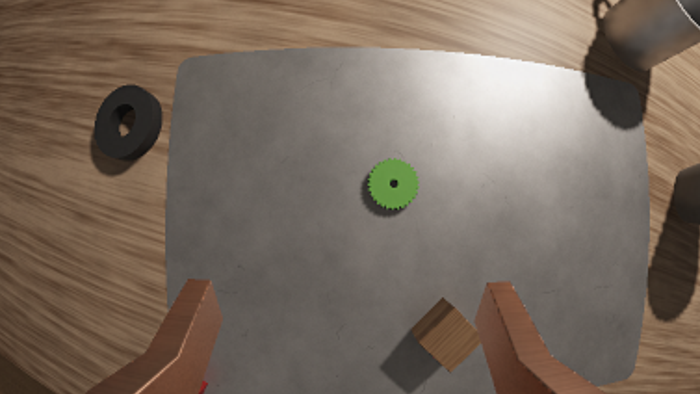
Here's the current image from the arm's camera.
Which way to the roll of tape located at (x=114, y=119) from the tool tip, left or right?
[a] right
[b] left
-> b
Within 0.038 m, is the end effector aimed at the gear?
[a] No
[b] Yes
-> a
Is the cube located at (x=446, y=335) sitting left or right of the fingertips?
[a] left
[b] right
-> b
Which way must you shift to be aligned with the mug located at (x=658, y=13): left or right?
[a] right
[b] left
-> a
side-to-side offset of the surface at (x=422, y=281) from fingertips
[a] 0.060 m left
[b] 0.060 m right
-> b
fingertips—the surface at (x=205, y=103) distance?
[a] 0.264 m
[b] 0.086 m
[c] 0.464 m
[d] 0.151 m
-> a
